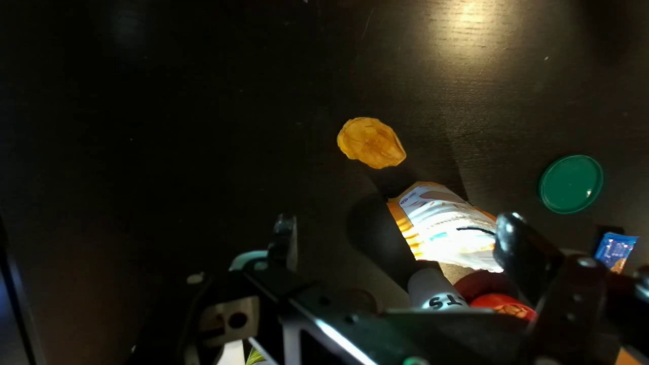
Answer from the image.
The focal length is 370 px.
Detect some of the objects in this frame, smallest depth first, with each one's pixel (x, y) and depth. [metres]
crumpled paper wrapper: [369, 141], 0.475 m
green plastic lid: [572, 183], 0.528 m
blue snack packet: [613, 250], 0.566 m

